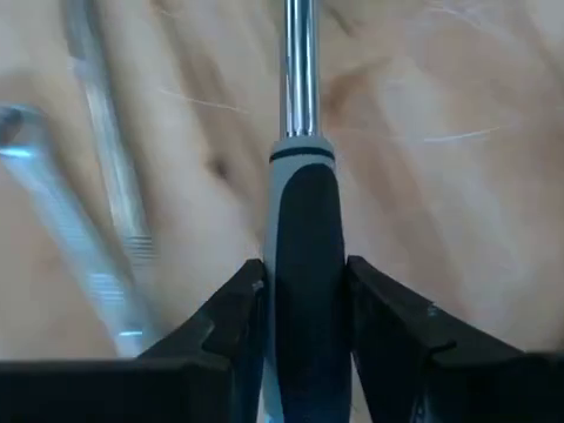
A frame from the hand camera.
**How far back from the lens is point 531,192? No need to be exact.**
131 millimeters

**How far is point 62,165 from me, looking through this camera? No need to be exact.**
133 millimeters

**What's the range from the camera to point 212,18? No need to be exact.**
142 millimeters

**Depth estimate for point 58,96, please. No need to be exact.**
137 millimeters

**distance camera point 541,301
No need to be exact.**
125 millimeters

